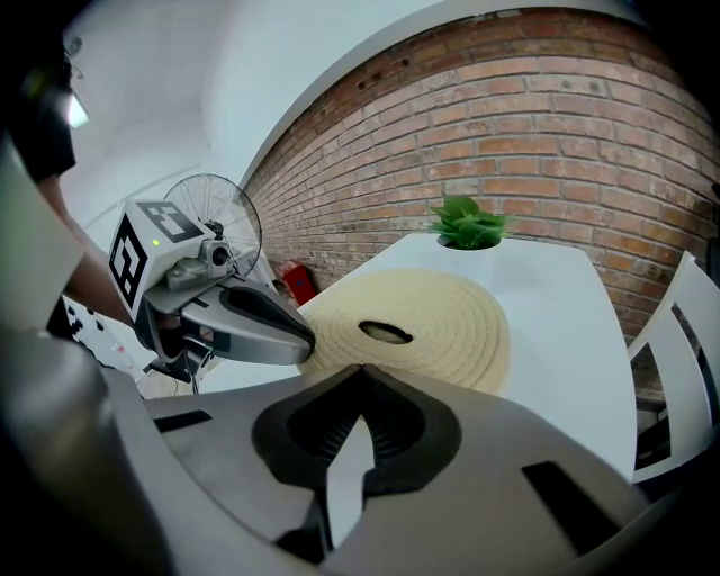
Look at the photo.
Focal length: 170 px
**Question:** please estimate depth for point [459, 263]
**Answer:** Approx. 24.9 cm.

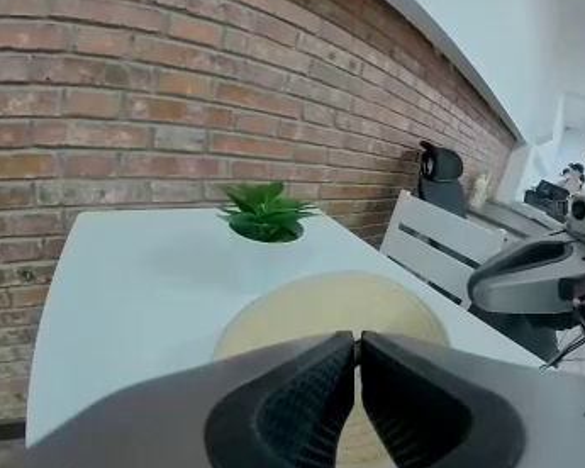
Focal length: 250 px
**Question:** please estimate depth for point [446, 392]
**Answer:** Approx. 5.5 cm.

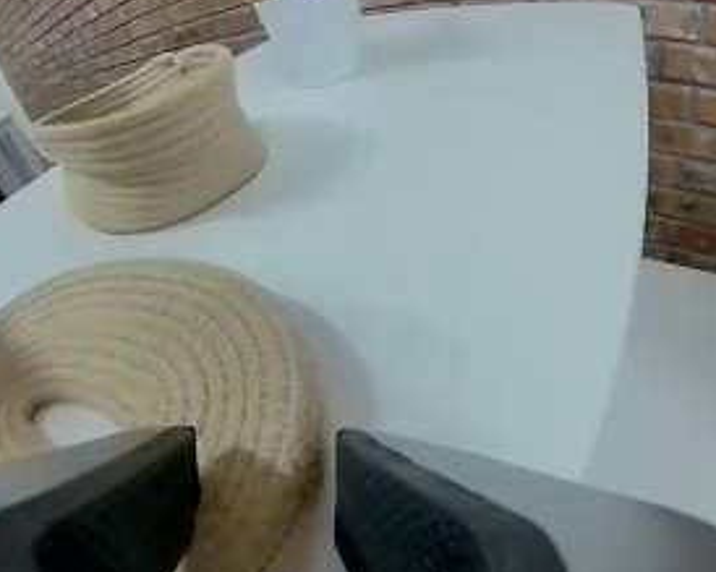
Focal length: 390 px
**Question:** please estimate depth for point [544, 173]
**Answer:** Approx. 21.0 cm.

